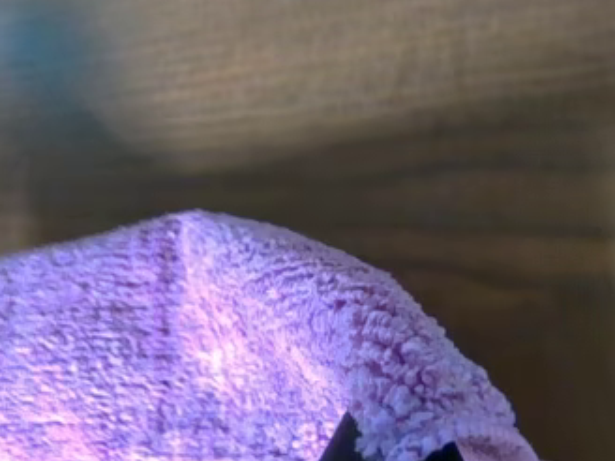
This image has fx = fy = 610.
**Estimate how far from the lens the spot at (x=510, y=321) is. Round it.**
The spot at (x=510, y=321) sits about 9 inches away.

**Estimate how far from the lens the spot at (x=205, y=186) is. Round it.**
The spot at (x=205, y=186) sits about 11 inches away.

**Estimate how far from the lens the spot at (x=597, y=431) is. Round it.**
The spot at (x=597, y=431) sits about 8 inches away.

**Estimate how far from the lens the spot at (x=550, y=180) is. Round it.**
The spot at (x=550, y=180) sits about 9 inches away.

**Estimate how far from the lens the spot at (x=464, y=298) is. Round it.**
The spot at (x=464, y=298) sits about 9 inches away.

